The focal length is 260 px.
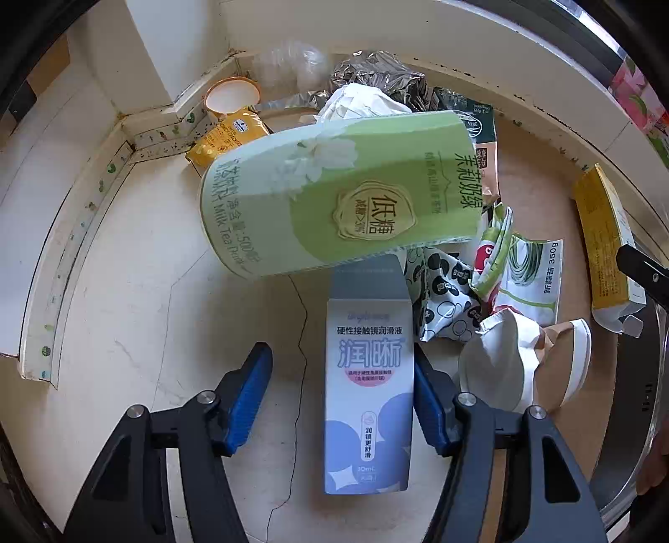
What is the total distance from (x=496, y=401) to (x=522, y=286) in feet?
0.229

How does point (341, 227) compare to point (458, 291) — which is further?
point (458, 291)

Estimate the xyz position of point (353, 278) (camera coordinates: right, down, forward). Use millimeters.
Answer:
(9, -2, 111)

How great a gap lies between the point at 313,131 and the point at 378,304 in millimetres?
71

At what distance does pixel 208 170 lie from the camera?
0.089 m

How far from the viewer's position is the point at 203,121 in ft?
0.585

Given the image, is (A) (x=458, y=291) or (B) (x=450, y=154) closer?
(B) (x=450, y=154)

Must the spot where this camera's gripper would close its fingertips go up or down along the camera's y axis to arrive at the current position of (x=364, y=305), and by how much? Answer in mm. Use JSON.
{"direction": "up", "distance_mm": 26}

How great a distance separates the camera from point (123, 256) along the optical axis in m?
0.151

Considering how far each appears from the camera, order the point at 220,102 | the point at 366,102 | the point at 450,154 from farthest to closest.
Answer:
the point at 220,102, the point at 366,102, the point at 450,154

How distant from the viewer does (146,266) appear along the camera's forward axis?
148mm

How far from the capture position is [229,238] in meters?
0.095

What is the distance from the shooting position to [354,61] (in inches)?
5.94

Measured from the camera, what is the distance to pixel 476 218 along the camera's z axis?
7.8cm

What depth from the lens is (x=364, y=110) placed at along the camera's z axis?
122mm

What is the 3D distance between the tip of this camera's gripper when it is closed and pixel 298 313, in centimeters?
2.7

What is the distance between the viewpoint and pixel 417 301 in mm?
106

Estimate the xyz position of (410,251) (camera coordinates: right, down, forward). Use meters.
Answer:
(0.038, -0.015, 0.122)

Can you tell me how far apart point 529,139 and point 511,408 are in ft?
0.810

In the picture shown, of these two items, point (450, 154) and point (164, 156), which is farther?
point (164, 156)

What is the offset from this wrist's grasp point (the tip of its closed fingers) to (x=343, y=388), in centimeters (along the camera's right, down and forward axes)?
(0.4, 0.6, -3.7)

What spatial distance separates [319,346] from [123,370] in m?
0.140

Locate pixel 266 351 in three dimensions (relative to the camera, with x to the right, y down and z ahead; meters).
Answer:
(-0.030, 0.031, 0.111)

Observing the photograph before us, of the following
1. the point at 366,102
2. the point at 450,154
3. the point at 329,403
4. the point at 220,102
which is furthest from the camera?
the point at 220,102

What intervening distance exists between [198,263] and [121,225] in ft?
0.336

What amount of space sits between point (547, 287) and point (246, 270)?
0.515ft

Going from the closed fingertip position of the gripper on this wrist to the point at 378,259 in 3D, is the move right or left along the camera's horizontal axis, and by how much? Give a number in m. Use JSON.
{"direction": "right", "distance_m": 0.021}
